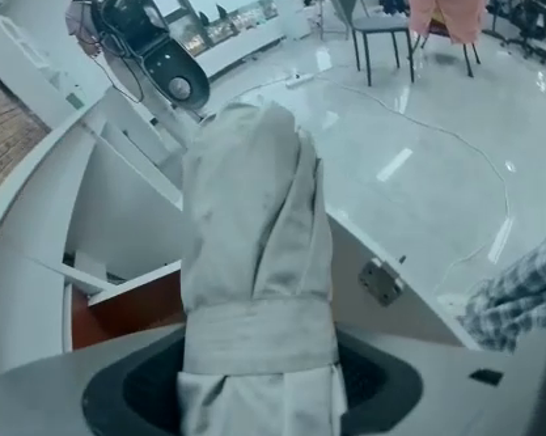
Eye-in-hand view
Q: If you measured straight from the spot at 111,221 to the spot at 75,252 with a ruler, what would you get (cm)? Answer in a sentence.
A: In the real scene, the spot at 111,221 and the spot at 75,252 are separated by 21.8 cm, point to point.
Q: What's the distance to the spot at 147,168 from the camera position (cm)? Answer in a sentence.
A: The spot at 147,168 has a depth from the camera of 85.8 cm.
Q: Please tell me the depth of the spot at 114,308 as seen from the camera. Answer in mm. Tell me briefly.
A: The spot at 114,308 is at a depth of 173 mm.
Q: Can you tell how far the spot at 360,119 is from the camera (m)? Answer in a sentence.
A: In this image, the depth of the spot at 360,119 is roughly 1.256 m.
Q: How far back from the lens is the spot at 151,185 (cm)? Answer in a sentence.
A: Along the camera's viewing axis, the spot at 151,185 is 62.4 cm out.
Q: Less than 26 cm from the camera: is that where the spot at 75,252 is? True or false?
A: false
